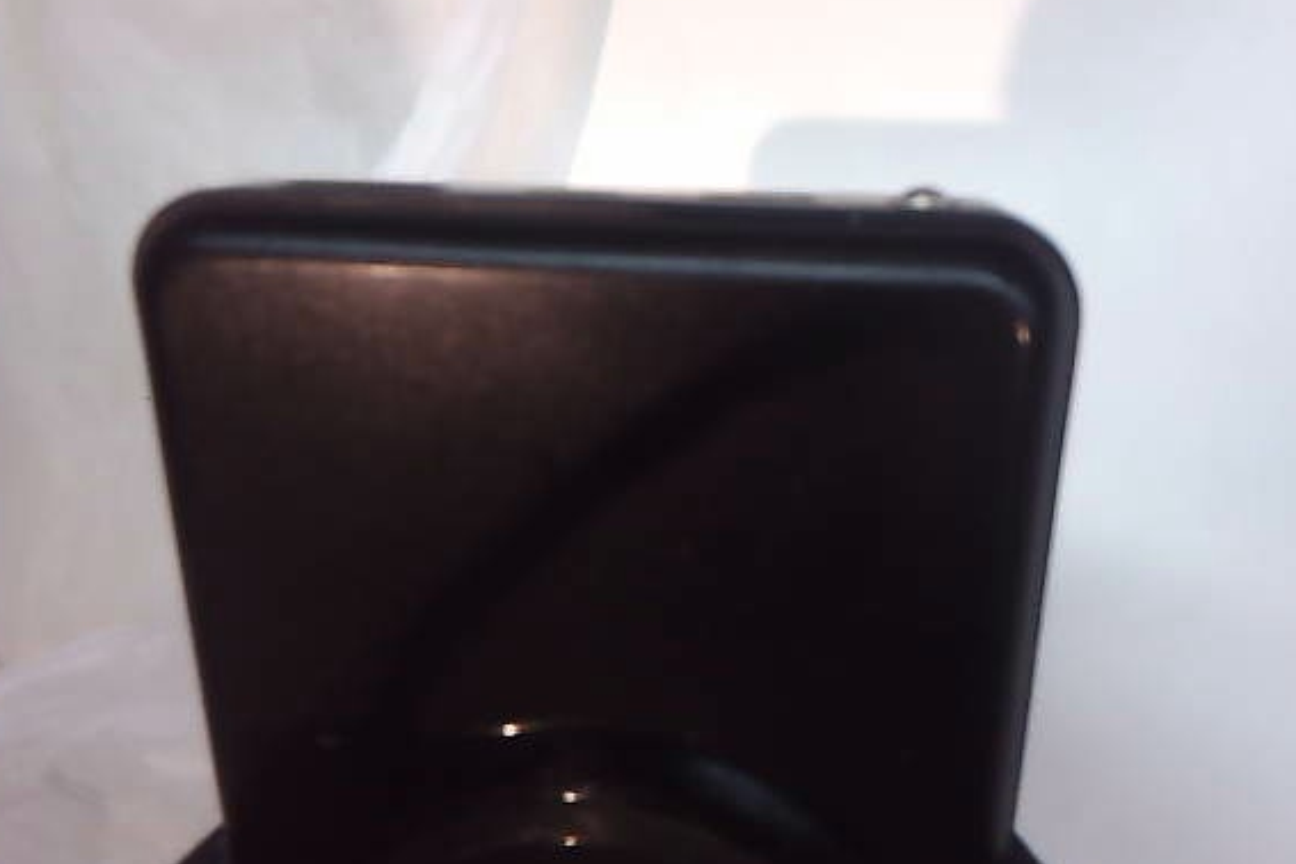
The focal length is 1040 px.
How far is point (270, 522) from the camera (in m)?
0.080
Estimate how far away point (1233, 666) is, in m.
0.151
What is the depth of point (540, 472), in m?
0.076
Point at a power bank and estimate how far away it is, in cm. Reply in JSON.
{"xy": [609, 531], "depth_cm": 7.7}
